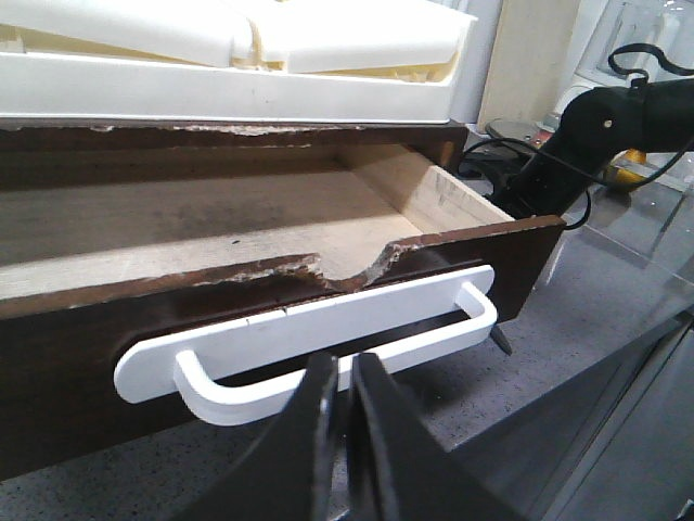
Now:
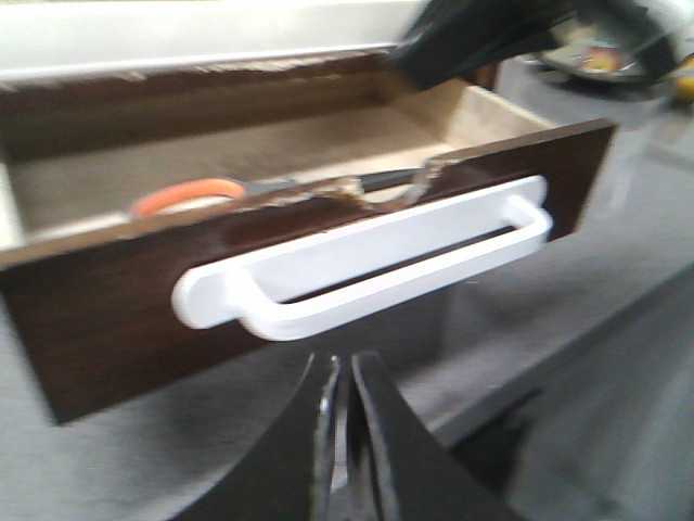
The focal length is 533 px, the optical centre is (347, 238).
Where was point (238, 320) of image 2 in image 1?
[179, 394]
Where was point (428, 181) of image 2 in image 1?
[388, 264]
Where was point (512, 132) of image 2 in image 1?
[467, 216]
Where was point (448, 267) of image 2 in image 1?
[400, 355]
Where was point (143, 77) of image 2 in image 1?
[111, 129]
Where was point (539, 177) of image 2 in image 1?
[489, 267]
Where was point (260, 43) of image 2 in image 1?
[235, 107]
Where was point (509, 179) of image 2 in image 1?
[462, 267]
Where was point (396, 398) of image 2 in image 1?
on the gripper
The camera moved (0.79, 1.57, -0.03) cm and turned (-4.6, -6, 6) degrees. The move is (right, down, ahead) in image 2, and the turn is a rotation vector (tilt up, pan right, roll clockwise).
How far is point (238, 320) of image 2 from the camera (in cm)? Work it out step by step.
Match in image 1: (179, 394)
Lens distortion: small
Corrected for the turn = (179, 394) rotated by (4.6, 6, -6) degrees = (255, 358)
Disparity in y = 358 − 320 = 38 px
Pixels from centre = 358 − 238 = 120 px
Depth = (focal length × move down − pixels from centre × move ahead) / disparity = (533 × 1.57 − 120 × (-0.03)) / 38 = (836.81 − (-3.6)) / 38 = 840.41 / 38 = 22.1 cm
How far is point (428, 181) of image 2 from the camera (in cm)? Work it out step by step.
Match in image 1: (388, 264)
Lens distortion: small
Corrected for the turn = (388, 264) rotated by (4.6, 6, -6) degrees = (445, 214)
Disparity in y = 214 − 181 = 33 px
Pixels from centre = 214 − 238 = -24 px
Depth = (focal length × move down − pixels from centre × move ahead) / disparity = (533 × 1.57 − (-24) × (-0.03)) / 33 = (836.81 − 0.72) / 33 = 836.09 / 33 = 25.3 cm
